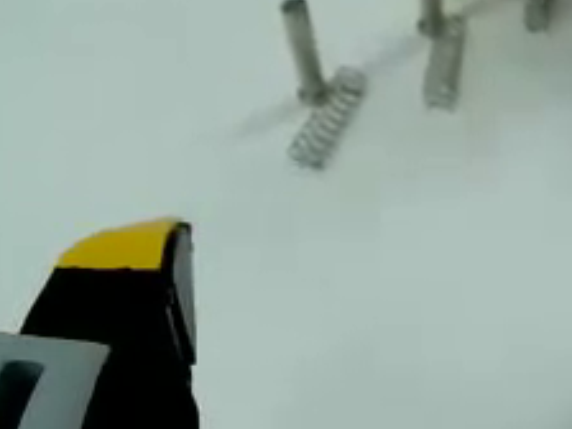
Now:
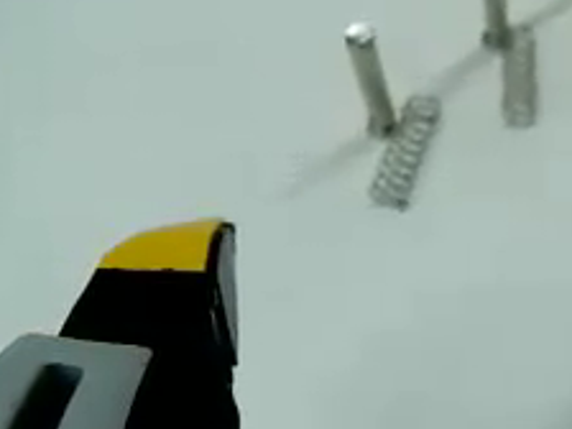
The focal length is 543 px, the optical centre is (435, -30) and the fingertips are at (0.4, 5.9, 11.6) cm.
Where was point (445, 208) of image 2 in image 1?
[363, 176]
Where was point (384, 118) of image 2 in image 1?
[314, 87]
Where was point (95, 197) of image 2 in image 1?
[49, 143]
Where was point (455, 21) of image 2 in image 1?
[395, 4]
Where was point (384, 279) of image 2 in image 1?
[293, 233]
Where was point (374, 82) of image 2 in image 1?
[306, 52]
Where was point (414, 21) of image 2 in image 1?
out of view
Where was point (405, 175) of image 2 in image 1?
[326, 140]
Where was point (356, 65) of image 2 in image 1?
[289, 33]
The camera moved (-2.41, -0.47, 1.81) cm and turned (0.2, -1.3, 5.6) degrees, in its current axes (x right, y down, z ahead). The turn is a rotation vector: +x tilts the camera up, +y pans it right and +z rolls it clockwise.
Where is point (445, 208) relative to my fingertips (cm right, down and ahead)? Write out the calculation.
In image 1: (363, 176)
Lens distortion: too large to triangulate
Depth ~ 20.3 cm
Right of the camera ~ 0.4 cm
Down from the camera ~ 9.6 cm
From the fingertips = (right, down, depth) - fingertips = (0.4, 9.6, 20.3) - (0.4, 5.9, 11.6) = (0.0, 3.7, 8.7) cm
Between the fingers? no
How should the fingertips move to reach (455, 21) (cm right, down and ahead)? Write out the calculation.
In image 1: (395, 4)
Lens distortion: small
Without the rotation = (395, 4) rotated by (-0.2, 1.3, -5.6) degrees = (411, 9)
Disparity in x = 411 - 455 = -44 px
Pixels from centre = 411 - 435 = -24 px
Depth = (focal length * move right - pixels from centre * move ahead) / disparity = (543 * (-2.41) - (-24) * 1.81) / (-44) = (-1308.63 - (-43.44)) / (-44) = -1265.19 / (-44) = 28.8 cm
Right of the camera = (x - centre x) * depth / focal length = (455 - 435) * 28.8 / 543 = 1.1 cm
Down from the camera = (y - centre y) * depth / focal length = (21 - (-30)) * 28.8 / 543 = 2.7 cm
From the fingertips = (right, down, depth) - fingertips = (1.1, 2.7, 28.8) - (0.4, 5.9, 11.6) = (0.7, -3.2, 17.2) cm
Between the fingers? no
